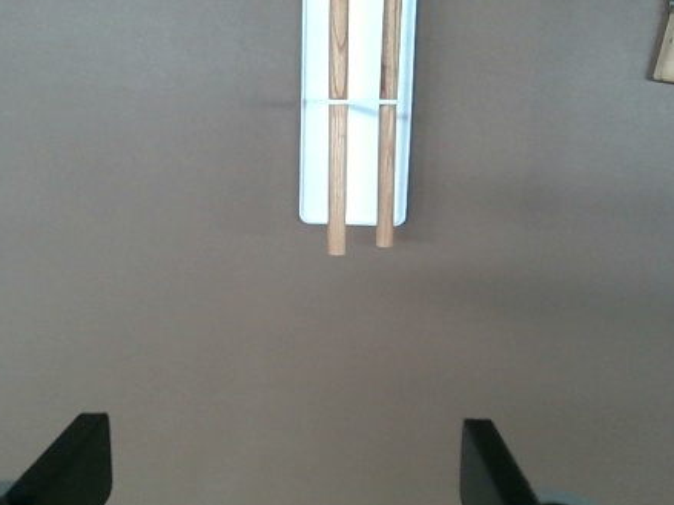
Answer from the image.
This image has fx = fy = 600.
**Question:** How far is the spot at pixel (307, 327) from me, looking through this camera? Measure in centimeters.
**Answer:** 63 centimeters from the camera.

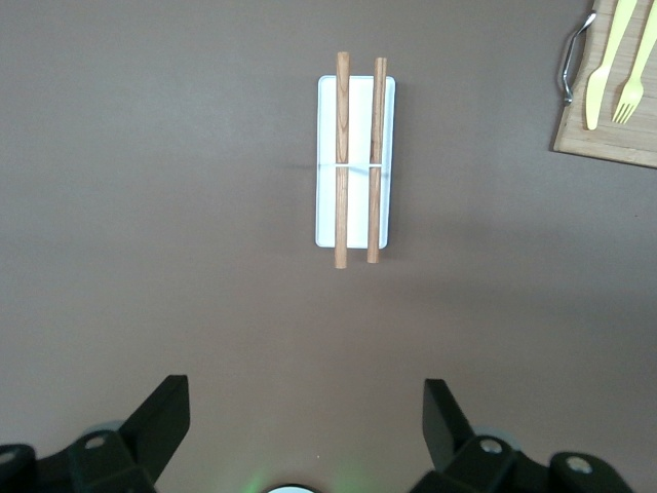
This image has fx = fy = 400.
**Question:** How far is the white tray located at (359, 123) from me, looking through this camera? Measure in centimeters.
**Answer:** 56 centimeters from the camera.

